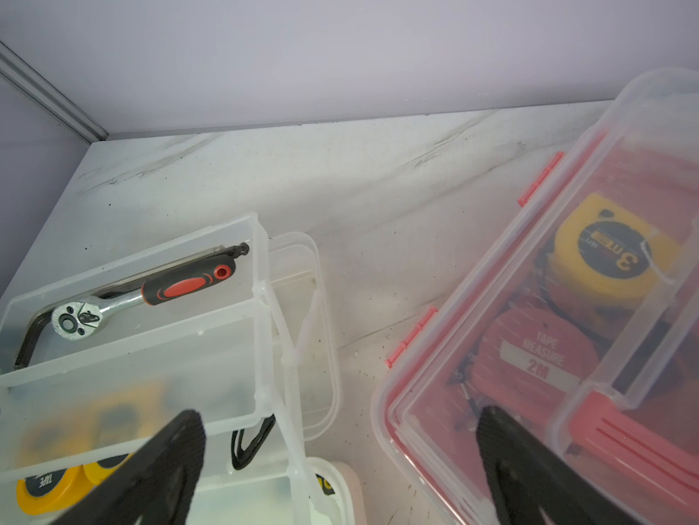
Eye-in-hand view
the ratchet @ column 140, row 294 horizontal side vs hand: left
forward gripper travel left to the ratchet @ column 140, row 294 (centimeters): 14.1
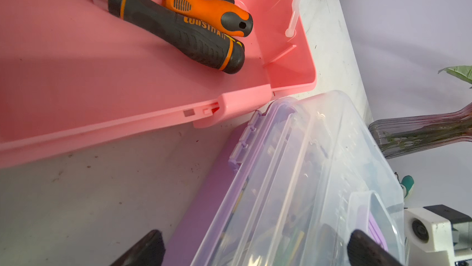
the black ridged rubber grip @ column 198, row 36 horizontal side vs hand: left
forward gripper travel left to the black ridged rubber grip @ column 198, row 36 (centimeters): 12.6
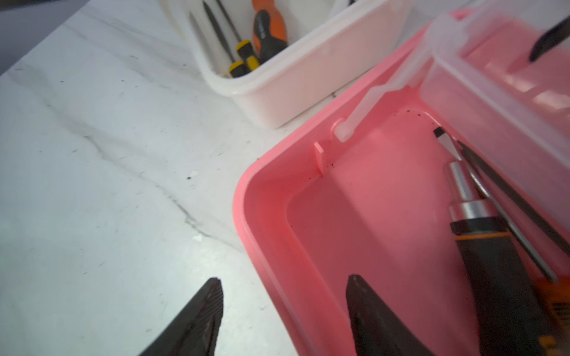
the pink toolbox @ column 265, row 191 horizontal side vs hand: left
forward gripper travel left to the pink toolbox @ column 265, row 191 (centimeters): 5.7
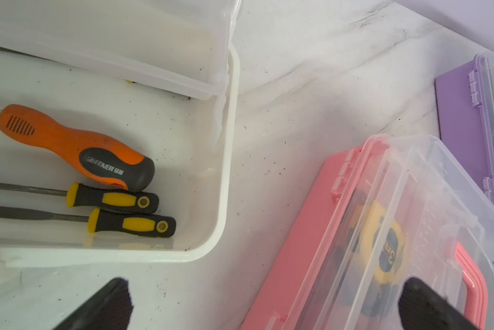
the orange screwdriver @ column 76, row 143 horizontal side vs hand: left
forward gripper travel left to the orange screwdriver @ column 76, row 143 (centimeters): 10.6
